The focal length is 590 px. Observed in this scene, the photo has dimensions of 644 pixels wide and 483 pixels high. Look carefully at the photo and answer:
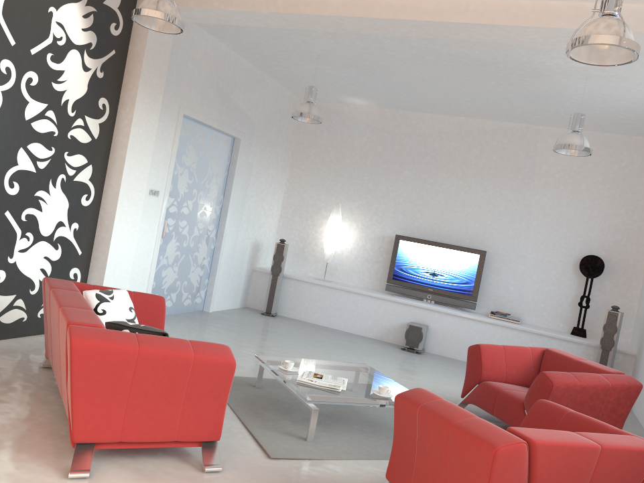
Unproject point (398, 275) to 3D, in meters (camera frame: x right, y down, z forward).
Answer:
(1.16, 0.52, 9.01)

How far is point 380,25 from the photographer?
5217 millimetres

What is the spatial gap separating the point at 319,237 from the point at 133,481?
6.86 m

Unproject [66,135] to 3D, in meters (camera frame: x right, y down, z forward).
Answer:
(-2.31, -0.96, 5.38)

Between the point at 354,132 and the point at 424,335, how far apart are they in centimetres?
348

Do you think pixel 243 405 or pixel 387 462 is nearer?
pixel 387 462

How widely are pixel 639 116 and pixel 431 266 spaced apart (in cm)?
333

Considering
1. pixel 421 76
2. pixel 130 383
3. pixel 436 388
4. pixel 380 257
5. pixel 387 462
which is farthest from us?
pixel 380 257

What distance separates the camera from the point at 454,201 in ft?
29.6

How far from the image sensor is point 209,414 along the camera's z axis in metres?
3.41

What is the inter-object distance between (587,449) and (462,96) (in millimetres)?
5951

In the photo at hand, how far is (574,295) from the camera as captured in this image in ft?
27.5

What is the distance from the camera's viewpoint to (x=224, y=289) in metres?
8.67

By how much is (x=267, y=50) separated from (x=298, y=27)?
5.87 ft

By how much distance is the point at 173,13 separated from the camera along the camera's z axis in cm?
429

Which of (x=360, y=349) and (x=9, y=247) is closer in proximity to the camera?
(x=9, y=247)

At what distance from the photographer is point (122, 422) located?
3.17 m

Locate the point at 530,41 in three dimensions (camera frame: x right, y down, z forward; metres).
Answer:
(1.73, -1.66, 4.94)

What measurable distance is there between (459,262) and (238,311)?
131 inches

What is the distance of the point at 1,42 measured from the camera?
460 centimetres

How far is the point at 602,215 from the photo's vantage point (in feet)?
27.3

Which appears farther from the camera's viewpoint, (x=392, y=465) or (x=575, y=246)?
(x=575, y=246)

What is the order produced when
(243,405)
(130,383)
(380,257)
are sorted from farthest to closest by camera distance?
(380,257) → (243,405) → (130,383)
